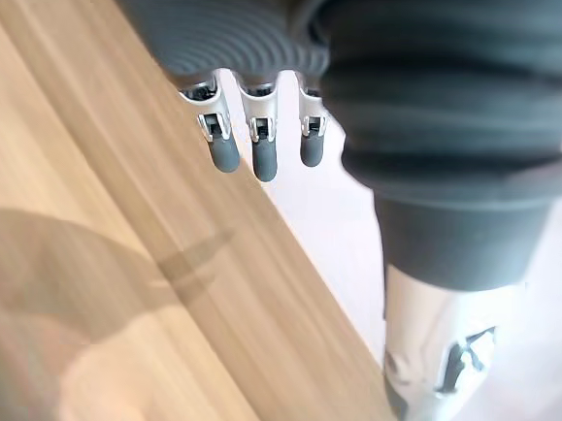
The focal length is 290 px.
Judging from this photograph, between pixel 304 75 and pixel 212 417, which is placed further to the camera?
pixel 212 417

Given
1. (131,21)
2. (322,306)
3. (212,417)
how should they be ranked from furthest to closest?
(322,306), (212,417), (131,21)

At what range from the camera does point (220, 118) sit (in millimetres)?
115

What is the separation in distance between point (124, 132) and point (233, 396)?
0.117 meters

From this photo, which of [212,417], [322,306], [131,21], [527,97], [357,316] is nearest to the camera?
[527,97]

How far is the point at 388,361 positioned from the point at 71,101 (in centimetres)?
14.7

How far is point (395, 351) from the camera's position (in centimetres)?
6.8

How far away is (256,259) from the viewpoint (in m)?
0.128

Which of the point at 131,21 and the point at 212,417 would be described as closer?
the point at 131,21

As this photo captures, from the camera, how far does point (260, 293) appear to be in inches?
5.02

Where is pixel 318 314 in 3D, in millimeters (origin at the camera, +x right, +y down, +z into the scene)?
(17, 46, 130)

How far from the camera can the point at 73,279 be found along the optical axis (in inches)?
3.66

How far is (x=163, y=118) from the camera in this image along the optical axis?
0.419 ft

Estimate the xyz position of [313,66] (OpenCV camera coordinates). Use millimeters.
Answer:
(7, -32, 66)

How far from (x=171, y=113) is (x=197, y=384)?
0.109 meters

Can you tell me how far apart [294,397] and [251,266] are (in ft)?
0.194

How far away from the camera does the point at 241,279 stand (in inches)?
4.99

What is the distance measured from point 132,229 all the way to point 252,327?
65mm

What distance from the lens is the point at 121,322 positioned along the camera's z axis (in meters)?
0.099

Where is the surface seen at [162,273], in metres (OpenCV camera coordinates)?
(-0.048, 0.025, 0.120)

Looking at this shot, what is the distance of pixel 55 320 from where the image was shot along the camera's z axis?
0.083 metres

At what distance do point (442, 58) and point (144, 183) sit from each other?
0.116 m

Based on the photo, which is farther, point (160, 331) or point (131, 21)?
point (160, 331)
